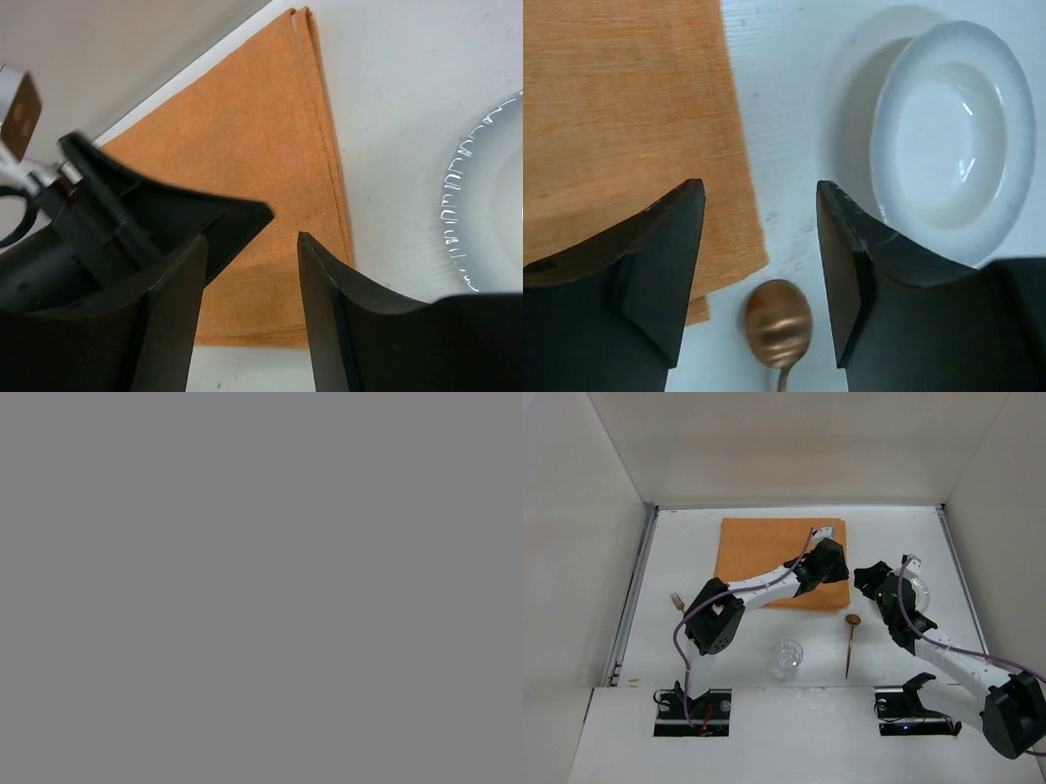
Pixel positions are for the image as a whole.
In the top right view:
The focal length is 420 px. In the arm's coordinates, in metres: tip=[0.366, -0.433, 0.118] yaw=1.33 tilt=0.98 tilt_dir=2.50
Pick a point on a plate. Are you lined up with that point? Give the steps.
Plate: pixel (952, 144)
Where the gripper would land if lowered straight down: (686, 167)
Gap right in the picture ≈ 0.222 m
Gap up in the picture ≈ 0.007 m
Picture right, in the arm's axes = (cos(yaw), sin(yaw)) = (cos(1.33), sin(1.33)) = (0.238, 0.971)
Picture up, in the arm's axes = (-sin(yaw), cos(yaw)) = (-0.971, 0.238)
Move = gap right × picture right + gap up × picture up = 0.222 × (0.238, 0.971) + 0.007 × (-0.971, 0.238) = (0.046, 0.217) m
Target = tip + move = (0.366, -0.433) + (0.046, 0.217) = (0.412, -0.216) m
Distance to move = √(0.046² + 0.217²) = 0.222 m
Lined up (within 0.02 m)? 0.222 ≥ 0.02, so no
